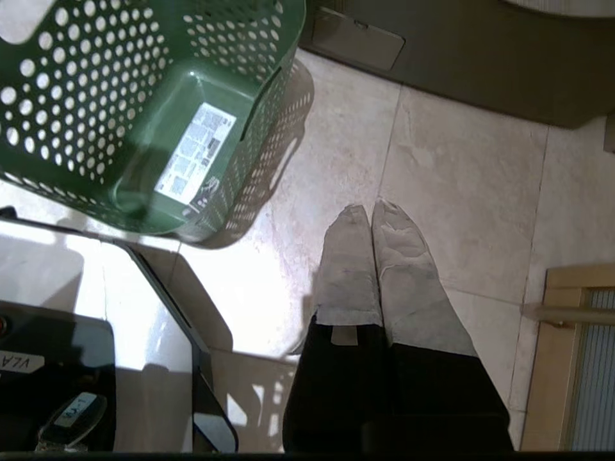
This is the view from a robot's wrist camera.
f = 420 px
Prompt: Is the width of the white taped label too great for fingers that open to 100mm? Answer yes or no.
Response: no

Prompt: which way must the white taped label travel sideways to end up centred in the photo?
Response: right

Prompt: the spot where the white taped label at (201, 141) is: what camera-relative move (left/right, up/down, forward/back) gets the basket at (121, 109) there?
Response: right 105mm, down 35mm, forward 93mm

